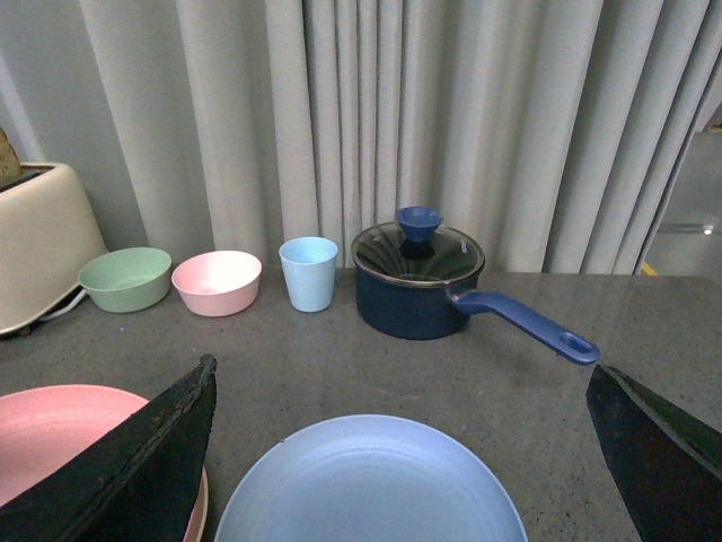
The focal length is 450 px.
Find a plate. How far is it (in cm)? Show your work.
Pixel: (364, 477)
Edge pixels: (243, 478), (495, 478)
Apparent span = 495 - 243 = 252 px
True span: about 20.4 cm
Distance from the camera = focal length * true span / apparent span = 450 * 20.4 / 252 = 36.4 cm
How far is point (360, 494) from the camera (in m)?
0.374
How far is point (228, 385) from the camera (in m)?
0.486
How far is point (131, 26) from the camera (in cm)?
54.9
